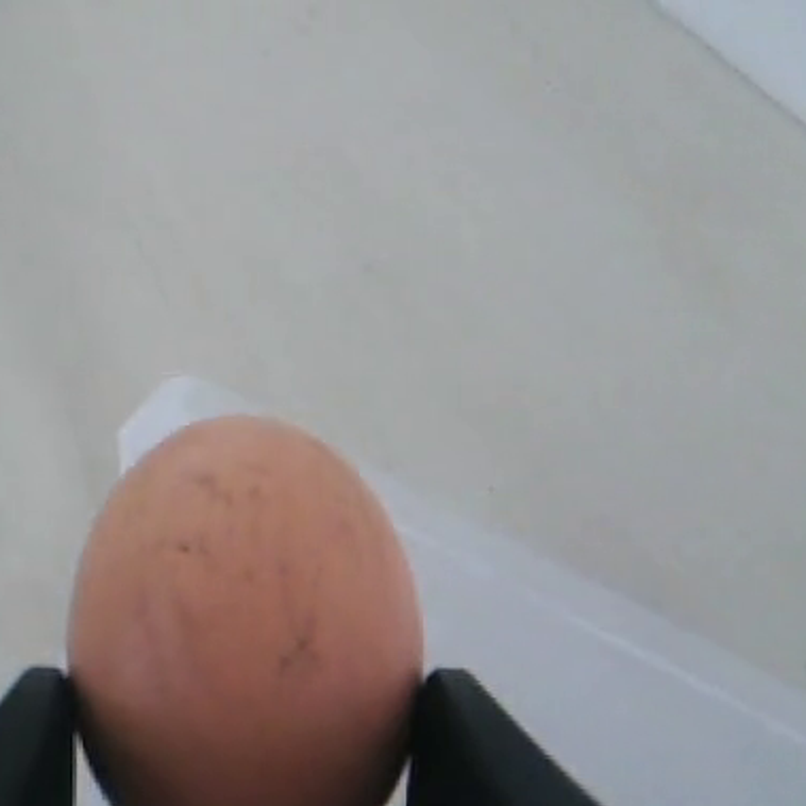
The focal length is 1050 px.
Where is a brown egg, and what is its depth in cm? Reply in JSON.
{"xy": [245, 626], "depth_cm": 9.9}
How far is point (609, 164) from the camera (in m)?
0.374
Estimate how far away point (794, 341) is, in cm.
32.2
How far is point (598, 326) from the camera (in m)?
0.318
